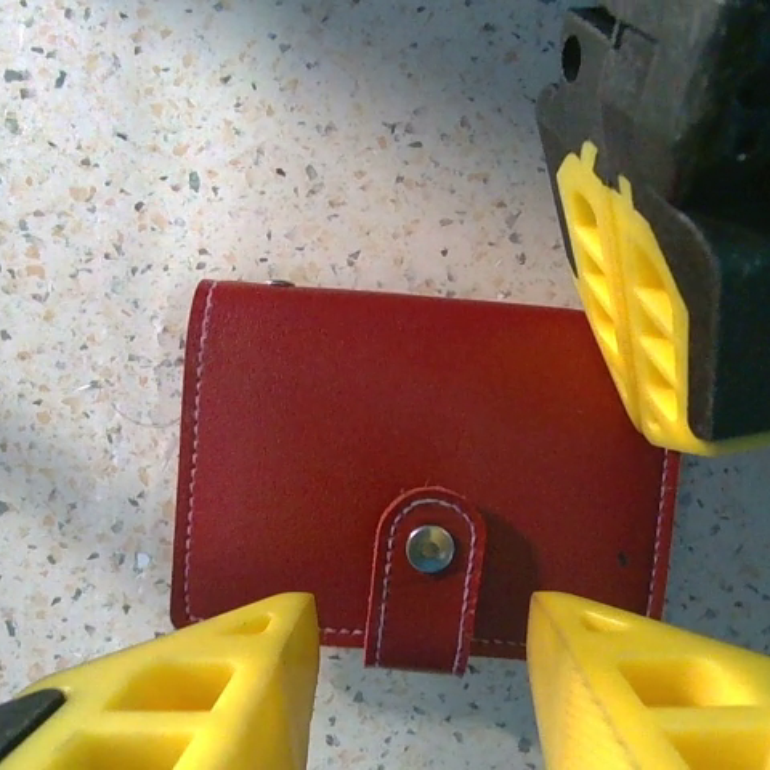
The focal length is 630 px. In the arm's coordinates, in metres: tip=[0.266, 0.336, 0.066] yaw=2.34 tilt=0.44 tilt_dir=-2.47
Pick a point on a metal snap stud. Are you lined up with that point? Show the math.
Metal snap stud: at (430, 544)
Where the gripper would land: (414, 563)
Gap right in the picture ≈ 0.003 m
Gap up in the picture ≈ 0.004 m
Picture right, in the arm's axes = (cos(yaw), sin(yaw)) = (cos(2.34), sin(2.34)) = (-0.696, 0.718)
Picture up, in the arm's axes = (-sin(yaw), cos(yaw)) = (-0.718, -0.696)
Move = gap right · picture right + gap up · picture up = 0.003 · (-0.696, 0.718) + 0.004 · (-0.718, -0.696) = (-0.005, -0.001) m
Goal = tip + move = (0.266, 0.336) + (-0.005, -0.001) = (0.261, 0.335) m
Distance to move = √((-0.005)² + (-0.001)²) = 0.005 m
Lined up (within 0.02 m)? 0.005 < 0.02, so yes
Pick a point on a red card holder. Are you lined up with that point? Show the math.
Red card holder: at (416, 461)
Where the gripper would land: (414, 563)
Gap right in the picture ≈ 0.001 m
Gap up in the picture ≈ 0.020 m
Picture right, in the arm's axes = (cos(yaw), sin(yaw)) = (cos(2.34), sin(2.34)) = (-0.696, 0.718)
Picture up, in the arm's axes = (-sin(yaw), cos(yaw)) = (-0.718, -0.696)
Move = gap right · picture right + gap up · picture up = 0.001 · (-0.696, 0.718) + 0.020 · (-0.718, -0.696) = (-0.015, -0.013) m
Goal = tip + move = (0.266, 0.336) + (-0.015, -0.013) = (0.251, 0.323) m
Distance to move = √((-0.015)² + (-0.013)²) = 0.01985 m
Lined up (within 0.02 m)? 0.01985 < 0.02, so yes
